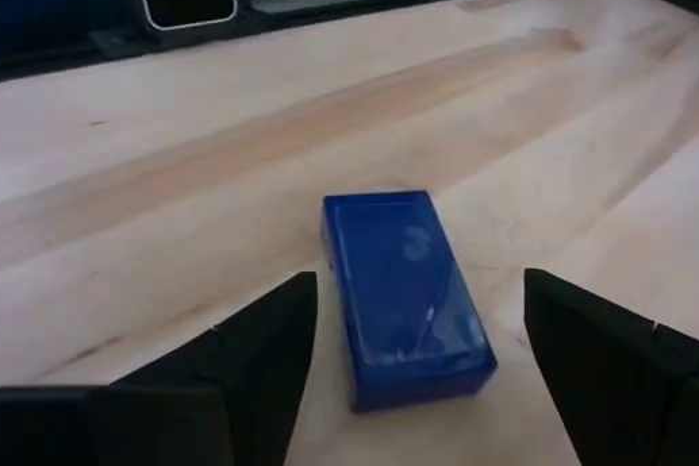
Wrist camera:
Q1. Is the blue block's width under 8cm?
A1. yes

Q2. How far off is the blue block from whoever took this picture? Give it in centimetres.
A2. 10.1

Q3. How long is the blue block in actual size? Give it in centimetres.
A3. 5.9

